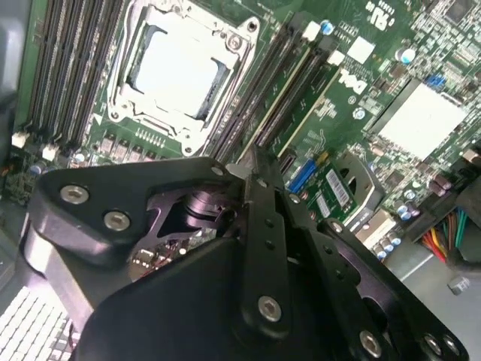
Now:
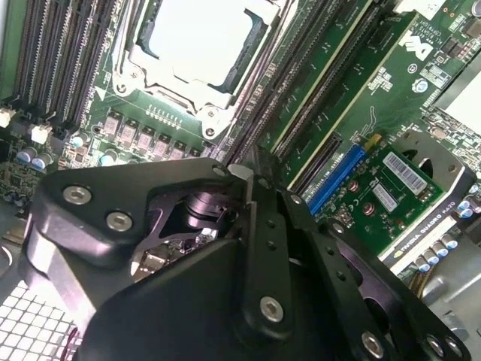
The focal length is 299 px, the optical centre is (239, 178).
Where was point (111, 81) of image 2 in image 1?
[106, 109]
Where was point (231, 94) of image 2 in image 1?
[204, 120]
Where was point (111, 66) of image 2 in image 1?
[106, 98]
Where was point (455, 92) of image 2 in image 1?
[387, 118]
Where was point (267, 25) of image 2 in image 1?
[230, 69]
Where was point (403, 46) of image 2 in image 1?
[343, 83]
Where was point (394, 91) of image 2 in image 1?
[339, 117]
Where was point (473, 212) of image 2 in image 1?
[411, 215]
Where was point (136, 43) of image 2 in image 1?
[126, 81]
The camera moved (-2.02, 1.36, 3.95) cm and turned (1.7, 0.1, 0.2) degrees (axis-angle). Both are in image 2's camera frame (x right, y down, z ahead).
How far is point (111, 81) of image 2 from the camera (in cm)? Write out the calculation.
In image 1: (106, 109)
Lens distortion: small
Without the rotation = (106, 109) rotated by (-1.7, -0.1, -0.2) degrees = (106, 119)
Shift in y = 119 − 81 = 38 px
Pixels from centre = 119 − 178 = -59 px
Depth = (focal length × move down − pixels from centre × move ahead) ÷ shift = (299 × 1.36 − (-59) × 3.95) ÷ 38 = (406.64 − (-233.05)) ÷ 38 = 639.69 ÷ 38 = 16.8 cm
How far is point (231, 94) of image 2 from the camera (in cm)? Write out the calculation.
In image 1: (204, 120)
Lens distortion: small
Without the rotation = (204, 120) rotated by (-1.7, -0.1, -0.2) degrees = (203, 129)
Shift in y = 129 − 94 = 35 px
Pixels from centre = 129 − 178 = -49 px
Depth = (focal length × move down − pixels from centre × move ahead) ÷ shift = (299 × 1.36 − (-49) × 3.95) ÷ 35 = (406.64 − (-193.55)) ÷ 35 = 600.19 ÷ 35 = 17.1 cm
